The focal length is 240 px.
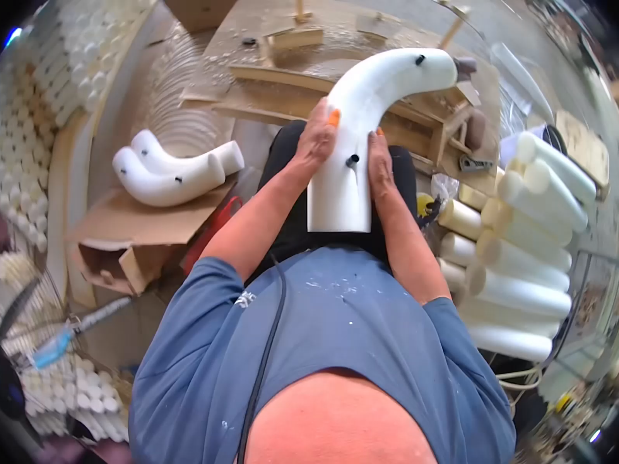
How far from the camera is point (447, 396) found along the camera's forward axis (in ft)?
0.512

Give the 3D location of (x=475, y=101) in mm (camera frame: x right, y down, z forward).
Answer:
(531, -428, 538)

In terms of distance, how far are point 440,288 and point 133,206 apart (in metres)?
1.104

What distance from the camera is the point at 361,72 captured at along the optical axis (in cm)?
42.9

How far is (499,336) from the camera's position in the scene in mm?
718

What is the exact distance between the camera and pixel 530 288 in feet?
2.020

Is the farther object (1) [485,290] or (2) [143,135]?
(2) [143,135]

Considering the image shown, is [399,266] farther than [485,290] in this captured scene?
No

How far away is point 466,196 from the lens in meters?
0.952

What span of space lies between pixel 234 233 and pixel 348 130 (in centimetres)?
28.5

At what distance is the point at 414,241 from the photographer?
396 mm

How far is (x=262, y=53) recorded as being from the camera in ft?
1.950

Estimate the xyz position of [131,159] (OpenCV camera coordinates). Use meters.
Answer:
(-0.805, -0.337, 0.815)

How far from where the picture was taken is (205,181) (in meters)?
0.794

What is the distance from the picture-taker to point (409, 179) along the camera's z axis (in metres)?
0.518

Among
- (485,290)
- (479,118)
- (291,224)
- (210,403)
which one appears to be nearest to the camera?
(210,403)

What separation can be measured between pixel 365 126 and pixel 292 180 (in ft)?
0.642

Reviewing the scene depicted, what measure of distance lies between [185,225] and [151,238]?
0.417ft

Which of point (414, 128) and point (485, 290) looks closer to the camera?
point (414, 128)

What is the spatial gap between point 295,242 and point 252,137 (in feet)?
2.414

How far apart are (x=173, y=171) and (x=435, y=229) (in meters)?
1.154

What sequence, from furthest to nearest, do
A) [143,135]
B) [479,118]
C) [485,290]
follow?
[143,135], [485,290], [479,118]

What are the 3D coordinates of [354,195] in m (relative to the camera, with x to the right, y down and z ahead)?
(0.081, -0.067, 0.426)
